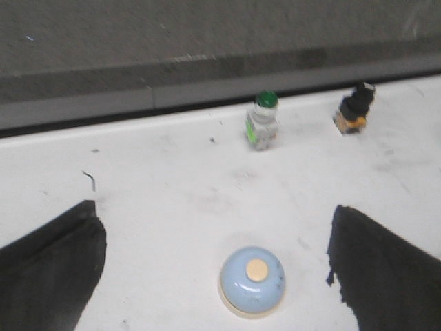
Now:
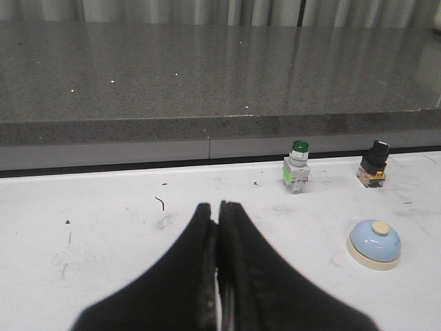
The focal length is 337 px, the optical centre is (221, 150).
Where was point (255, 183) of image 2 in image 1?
[212, 139]
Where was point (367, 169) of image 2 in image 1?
[346, 115]
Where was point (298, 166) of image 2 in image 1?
[264, 123]
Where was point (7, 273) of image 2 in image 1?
out of view
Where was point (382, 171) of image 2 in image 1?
[363, 116]
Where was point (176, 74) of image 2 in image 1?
out of view
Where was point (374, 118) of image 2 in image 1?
[358, 46]
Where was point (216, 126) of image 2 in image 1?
[157, 72]
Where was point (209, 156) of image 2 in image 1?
[154, 106]
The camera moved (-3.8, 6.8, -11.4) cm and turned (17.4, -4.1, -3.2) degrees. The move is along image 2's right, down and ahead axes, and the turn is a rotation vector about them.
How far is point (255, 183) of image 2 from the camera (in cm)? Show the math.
Same point in image 1: (212, 139)
Lens distortion: small
Without the rotation = (212, 139) rotated by (-17.4, 4.1, 3.2) degrees = (234, 244)
Shift in y = 244 - 183 = 61 px
Pixels from centre = 244 - 150 = 94 px
Depth = (focal length * move down - pixels from centre * move ahead) / shift = (337 * 6.8 - 94 * (-11.4)) / 61 = (2291.6 - (-1071.6)) / 61 = 3363.2 / 61 = 55.1 cm
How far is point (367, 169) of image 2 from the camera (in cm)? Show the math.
Same point in image 1: (346, 115)
Lens distortion: small
Without the rotation = (346, 115) rotated by (-17.4, 4.1, 3.2) degrees = (376, 227)
Shift in y = 227 - 169 = 58 px
Pixels from centre = 227 - 150 = 77 px
Depth = (focal length * move down - pixels from centre * move ahead) / shift = (337 * 6.8 - 77 * (-11.4)) / 58 = (2291.6 - (-877.8)) / 58 = 3169.4 / 58 = 54.6 cm
